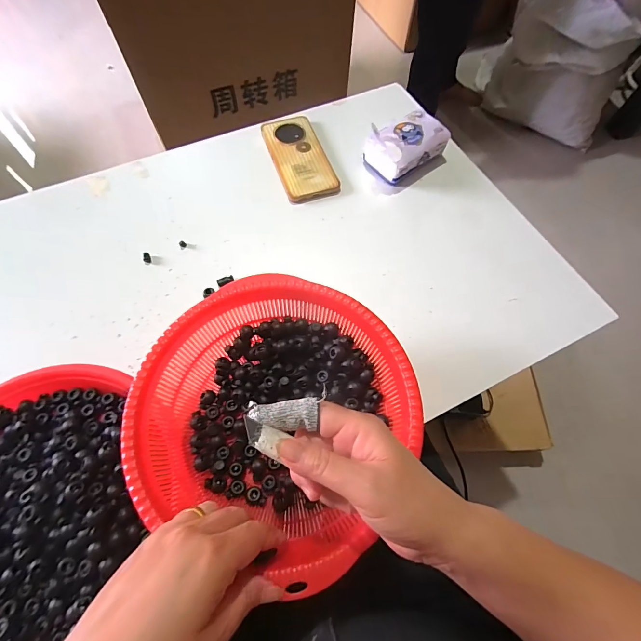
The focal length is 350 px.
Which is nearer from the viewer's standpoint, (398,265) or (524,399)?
(398,265)

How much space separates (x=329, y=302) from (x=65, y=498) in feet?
0.937

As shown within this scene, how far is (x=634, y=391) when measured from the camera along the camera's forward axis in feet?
2.879

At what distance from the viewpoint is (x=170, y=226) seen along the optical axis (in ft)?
1.532

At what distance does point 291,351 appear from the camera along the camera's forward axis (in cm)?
35.1

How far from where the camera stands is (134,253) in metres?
0.449

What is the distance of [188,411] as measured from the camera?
34.2cm

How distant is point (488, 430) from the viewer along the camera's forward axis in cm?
77.7

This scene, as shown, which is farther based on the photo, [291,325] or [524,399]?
[524,399]

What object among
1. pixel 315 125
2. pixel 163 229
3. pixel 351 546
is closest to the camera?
pixel 351 546

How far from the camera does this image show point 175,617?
0.559ft

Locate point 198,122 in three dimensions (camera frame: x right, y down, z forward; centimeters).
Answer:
(-33.6, -54.7, 96.3)

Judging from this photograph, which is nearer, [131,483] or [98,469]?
[131,483]

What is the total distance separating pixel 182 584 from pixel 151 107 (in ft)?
3.446

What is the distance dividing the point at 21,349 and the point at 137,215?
1.302 ft

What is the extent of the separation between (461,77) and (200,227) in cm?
150.3

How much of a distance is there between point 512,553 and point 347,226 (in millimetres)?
389

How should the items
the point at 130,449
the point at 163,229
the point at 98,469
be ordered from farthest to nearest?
the point at 163,229 → the point at 98,469 → the point at 130,449

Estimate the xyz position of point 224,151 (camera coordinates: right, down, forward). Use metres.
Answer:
(-0.145, -0.256, 0.527)

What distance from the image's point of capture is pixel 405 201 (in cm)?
48.5

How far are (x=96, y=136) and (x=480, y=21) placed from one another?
1.770m

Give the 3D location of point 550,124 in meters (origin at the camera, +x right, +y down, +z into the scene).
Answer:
(0.800, -0.684, 1.214)

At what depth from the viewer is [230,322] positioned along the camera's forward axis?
35.5 centimetres
